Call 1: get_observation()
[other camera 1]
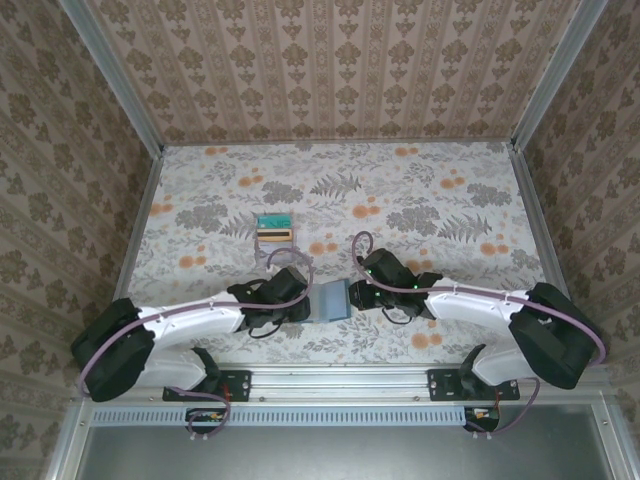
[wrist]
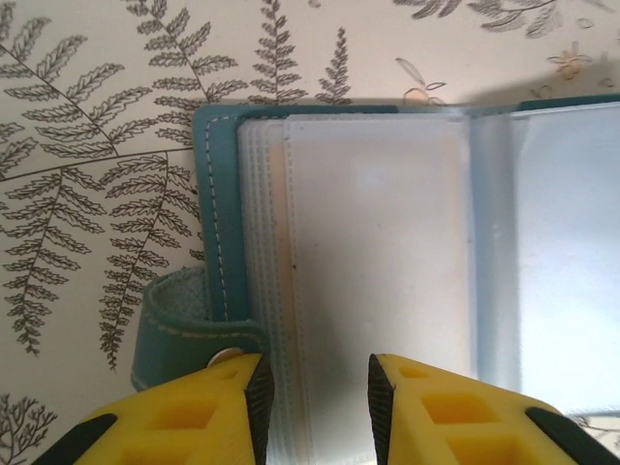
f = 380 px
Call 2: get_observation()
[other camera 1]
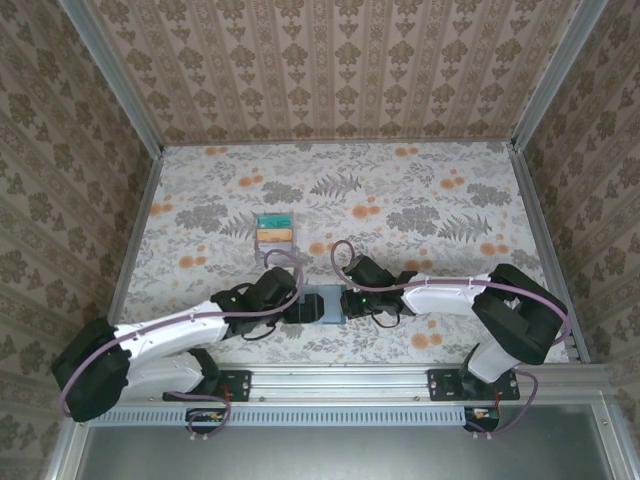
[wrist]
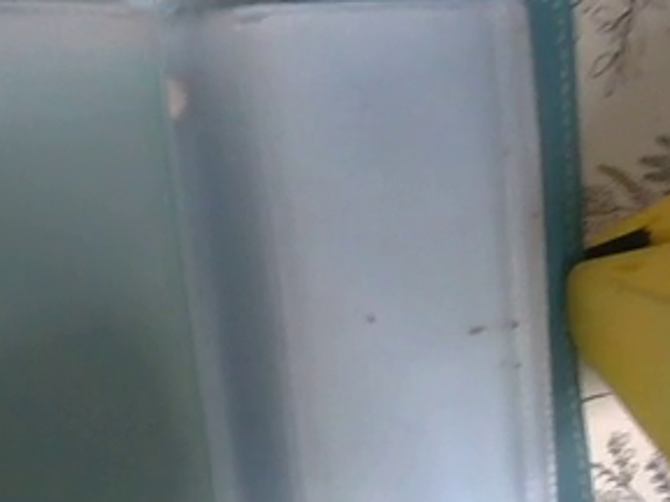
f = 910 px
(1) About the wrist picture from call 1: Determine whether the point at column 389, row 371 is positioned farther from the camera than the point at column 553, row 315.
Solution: no
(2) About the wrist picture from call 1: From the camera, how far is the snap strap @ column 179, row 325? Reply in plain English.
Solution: Its depth is about 8.2 centimetres.
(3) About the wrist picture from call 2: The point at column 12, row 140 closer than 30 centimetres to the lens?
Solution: yes
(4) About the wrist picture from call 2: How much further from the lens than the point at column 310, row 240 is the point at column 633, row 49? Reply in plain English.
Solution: About 6.1 centimetres.
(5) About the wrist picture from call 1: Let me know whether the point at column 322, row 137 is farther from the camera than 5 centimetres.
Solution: yes
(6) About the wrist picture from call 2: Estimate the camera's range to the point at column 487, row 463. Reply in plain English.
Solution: Around 15.4 centimetres.
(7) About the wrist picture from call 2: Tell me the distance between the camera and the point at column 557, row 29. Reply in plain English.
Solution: Somewhere near 16.7 centimetres.
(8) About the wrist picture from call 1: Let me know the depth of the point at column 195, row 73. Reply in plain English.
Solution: About 9.7 centimetres from the camera.
